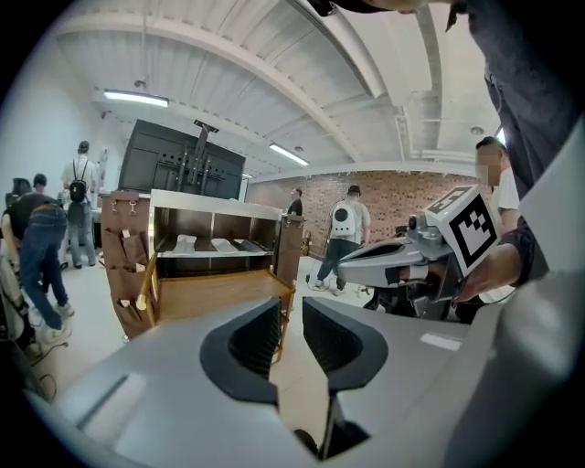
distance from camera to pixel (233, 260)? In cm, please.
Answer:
Close to 122.5 cm.
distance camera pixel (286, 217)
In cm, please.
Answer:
97.5 cm or so.
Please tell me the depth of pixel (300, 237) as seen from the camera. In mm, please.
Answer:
It's about 1122 mm away.
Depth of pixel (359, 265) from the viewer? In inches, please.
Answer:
The depth is 5.9 in.
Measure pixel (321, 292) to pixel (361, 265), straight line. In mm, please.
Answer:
Approximately 2122 mm.
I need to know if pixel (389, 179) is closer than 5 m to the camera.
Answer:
Yes.
